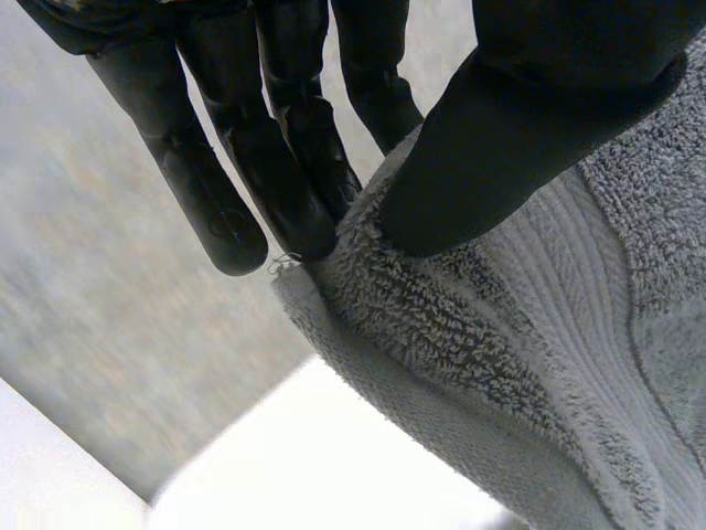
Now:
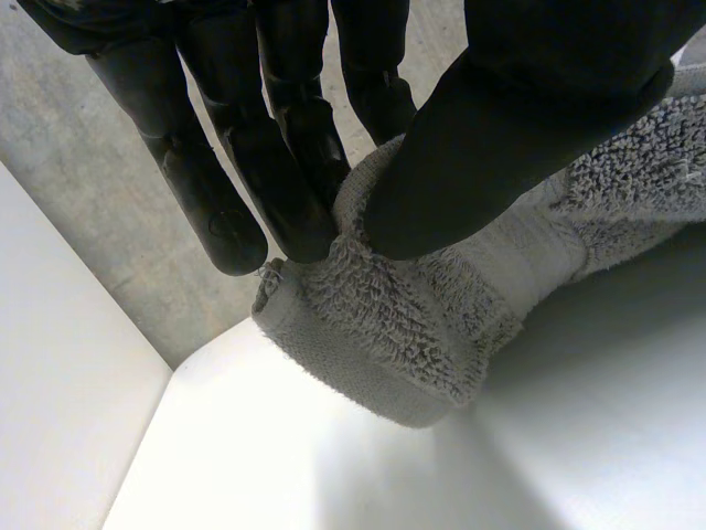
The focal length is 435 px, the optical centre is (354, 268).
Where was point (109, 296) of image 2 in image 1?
[84, 450]
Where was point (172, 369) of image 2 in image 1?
[146, 503]
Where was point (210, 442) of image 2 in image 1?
out of view
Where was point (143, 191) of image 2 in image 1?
[109, 352]
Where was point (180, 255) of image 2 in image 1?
[147, 401]
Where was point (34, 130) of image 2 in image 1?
[2, 318]
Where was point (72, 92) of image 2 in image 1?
[37, 280]
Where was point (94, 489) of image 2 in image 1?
out of view
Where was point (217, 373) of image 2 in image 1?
[198, 509]
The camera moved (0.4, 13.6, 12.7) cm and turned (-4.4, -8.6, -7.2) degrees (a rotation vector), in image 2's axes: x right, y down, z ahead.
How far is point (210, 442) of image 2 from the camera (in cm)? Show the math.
Same point in image 1: out of view, so can't triangulate
Depth ~ 40.2 cm
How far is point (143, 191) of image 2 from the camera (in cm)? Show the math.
Same point in image 1: (109, 352)
Lens distortion: small
Without the rotation = (109, 352) rotated by (4.4, 8.6, 7.2) degrees = (185, 288)
Parallax in y = 288 - 191 = 97 px
Pixels from centre = 288 - 268 = 20 px
Depth = (focal length * move down - pixels from centre * move ahead) / parallax = (435 * 13.6 - 20 * 12.7) / 97 = (5916 - 254) / 97 = 5662 / 97 = 58.4 cm
